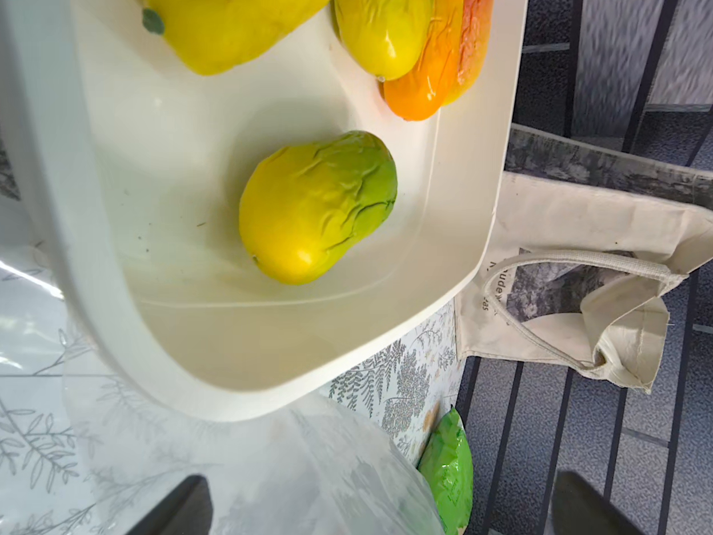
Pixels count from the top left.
**Which way is the green fruit at x=319, y=198 from the hand, and how far along each of the hand's axes?**
left: 25 mm, up: 39 mm, forward: 103 mm

**lateral/vertical alignment correction for the white tray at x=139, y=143**
left: 89 mm, up: 64 mm

**Robot self-check: advance 53 mm in gripper direction; still short of the white tray? Reply YES or NO.**
YES

